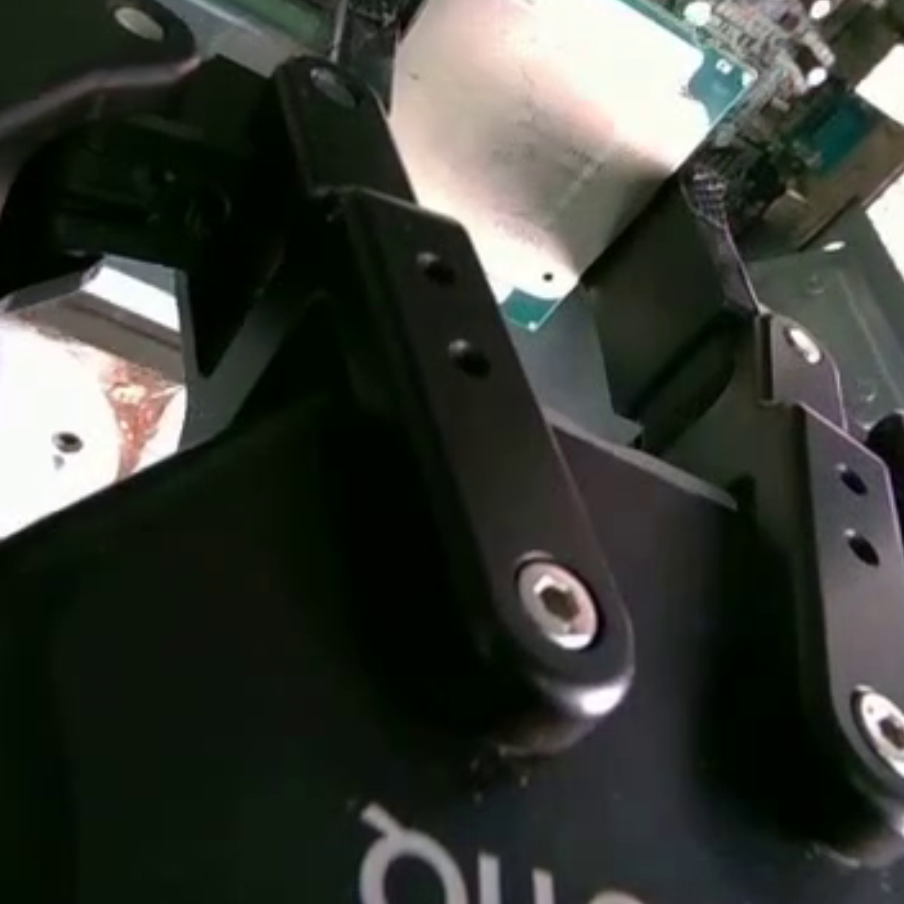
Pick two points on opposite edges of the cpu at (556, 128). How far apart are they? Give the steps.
Real span ≈ 4.4 cm
Edge pixels: (416, 7), (643, 204)
Apparent span = √((643 - 416)² + (204 - 7)²) = 301 px
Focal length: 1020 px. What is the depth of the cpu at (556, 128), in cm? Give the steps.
Depth = focal length · real span / apparent span = 1020 · 4.4 / 301 = 14.9 cm
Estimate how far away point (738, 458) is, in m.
0.11
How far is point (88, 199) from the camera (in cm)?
10.9
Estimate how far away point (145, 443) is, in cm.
43.2
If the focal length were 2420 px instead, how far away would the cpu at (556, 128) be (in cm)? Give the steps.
Depth = focal length · real span / apparent span = 2420 · 4.4 / 301 = 35.4 cm
